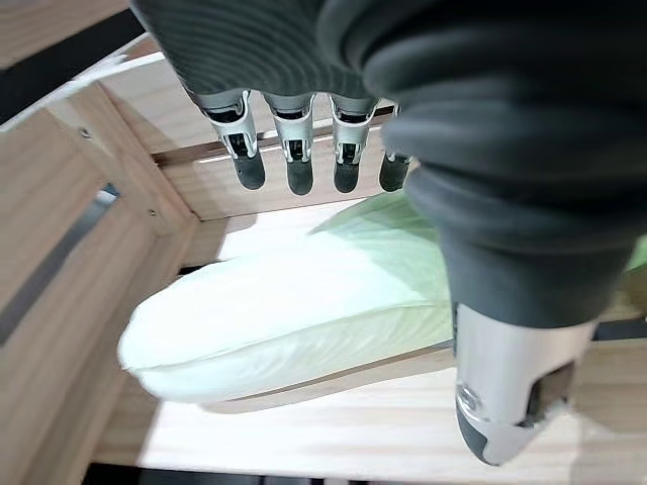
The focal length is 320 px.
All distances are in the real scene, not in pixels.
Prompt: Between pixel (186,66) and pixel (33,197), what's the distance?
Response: 9.1 in.

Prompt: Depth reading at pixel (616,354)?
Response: 6.5 in.

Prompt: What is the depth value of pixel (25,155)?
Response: 8.7 in.

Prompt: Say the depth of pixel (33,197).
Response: 8.8 in.

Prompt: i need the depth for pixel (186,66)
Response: 2.9 in.

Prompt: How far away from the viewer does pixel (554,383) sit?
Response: 2.7 in.

